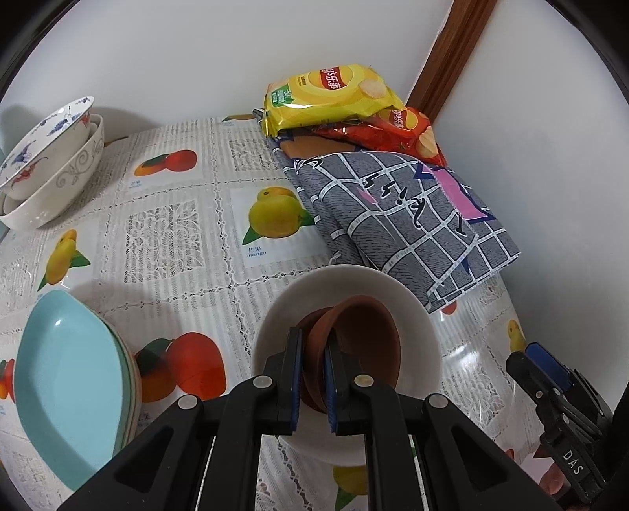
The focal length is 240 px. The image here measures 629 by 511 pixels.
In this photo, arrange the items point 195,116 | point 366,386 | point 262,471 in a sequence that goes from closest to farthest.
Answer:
point 366,386
point 262,471
point 195,116

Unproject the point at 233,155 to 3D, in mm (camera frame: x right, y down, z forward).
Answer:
(-96, -147, 266)

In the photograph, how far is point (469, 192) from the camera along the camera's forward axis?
280mm

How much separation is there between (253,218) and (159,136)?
22.7cm

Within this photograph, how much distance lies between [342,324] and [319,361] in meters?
0.04

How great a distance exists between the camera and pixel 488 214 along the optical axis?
0.27 metres

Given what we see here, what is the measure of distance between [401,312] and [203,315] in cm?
14.7

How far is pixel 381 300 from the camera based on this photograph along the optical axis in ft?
0.53

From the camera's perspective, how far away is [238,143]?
0.919 ft

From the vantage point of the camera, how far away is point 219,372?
156mm

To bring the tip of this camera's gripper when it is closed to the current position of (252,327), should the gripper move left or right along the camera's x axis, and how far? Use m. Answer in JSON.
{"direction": "left", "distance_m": 0.044}

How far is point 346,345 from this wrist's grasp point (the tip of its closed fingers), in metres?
0.03

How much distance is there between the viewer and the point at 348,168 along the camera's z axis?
23.4 cm

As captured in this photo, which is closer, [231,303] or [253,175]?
[231,303]

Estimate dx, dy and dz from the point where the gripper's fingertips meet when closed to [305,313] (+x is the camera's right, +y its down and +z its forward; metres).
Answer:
(-0.003, -0.011, 0.015)

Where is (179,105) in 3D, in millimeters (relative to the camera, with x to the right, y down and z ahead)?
(-207, -267, 271)

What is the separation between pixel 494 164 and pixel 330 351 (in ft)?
1.56

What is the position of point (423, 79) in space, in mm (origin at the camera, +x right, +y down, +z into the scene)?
(244, -417, 350)

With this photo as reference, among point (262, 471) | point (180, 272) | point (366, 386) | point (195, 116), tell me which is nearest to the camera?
point (366, 386)

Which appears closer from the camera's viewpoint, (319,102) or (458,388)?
(458,388)

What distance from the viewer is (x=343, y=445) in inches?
4.37

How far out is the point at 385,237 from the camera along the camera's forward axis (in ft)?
0.59

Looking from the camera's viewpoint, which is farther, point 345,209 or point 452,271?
point 452,271

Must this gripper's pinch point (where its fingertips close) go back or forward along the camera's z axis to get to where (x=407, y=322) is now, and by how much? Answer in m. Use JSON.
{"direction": "forward", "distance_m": 0.026}

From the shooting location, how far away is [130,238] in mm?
182

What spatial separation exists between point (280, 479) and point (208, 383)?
0.295 feet

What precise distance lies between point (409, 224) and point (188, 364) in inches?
9.40
